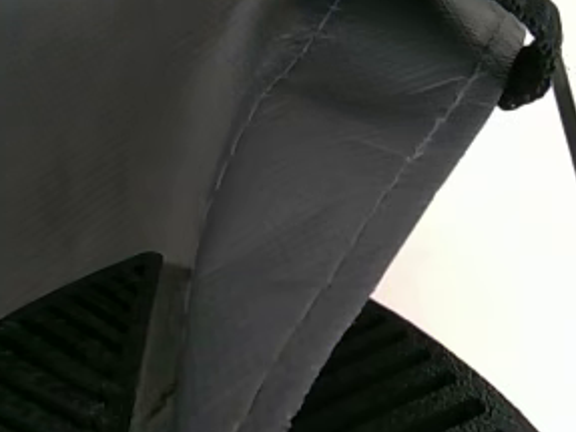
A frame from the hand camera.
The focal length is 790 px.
**Distance of the point at <235, 5> from the lens?**
Roughly 266 mm from the viewpoint.

**Camera distance of the point at <464, 201>?**
About 451 mm from the camera.

**Depth of the point at <466, 330> from the viewer?**
438 mm or so.

**How far away from the viewer does the point at <572, 386> sit?**
It's 479 mm away.

**camera distance: the point at <183, 161> less than the point at <538, 322>? Yes or no?**
Yes.

**The point at <534, 213> is how far from the camera?**
It's about 482 mm away.

